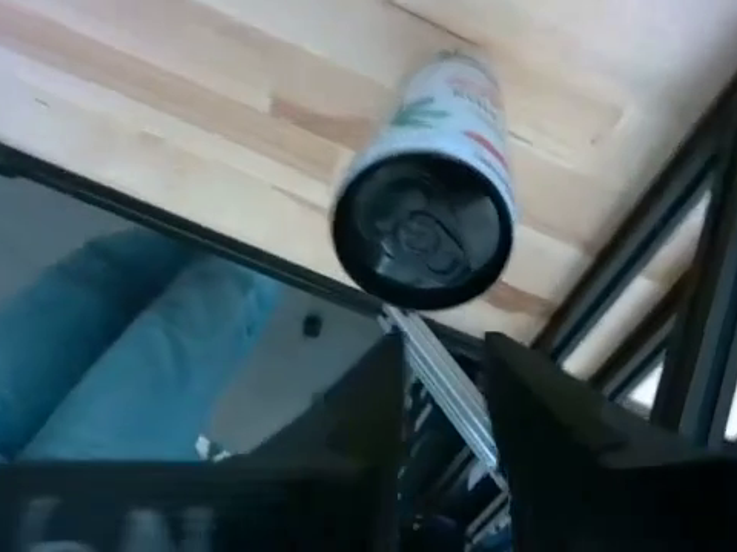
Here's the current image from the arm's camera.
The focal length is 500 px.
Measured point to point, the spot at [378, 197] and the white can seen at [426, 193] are 0.014m apart.
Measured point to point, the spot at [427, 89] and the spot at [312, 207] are 0.166m apart.
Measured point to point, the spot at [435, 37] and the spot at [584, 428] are 0.244m apart.
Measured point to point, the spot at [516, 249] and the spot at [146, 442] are 0.554m apart.
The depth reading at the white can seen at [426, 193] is 0.143m.
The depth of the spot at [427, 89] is 0.179m.
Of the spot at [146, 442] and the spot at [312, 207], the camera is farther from the spot at [146, 442].
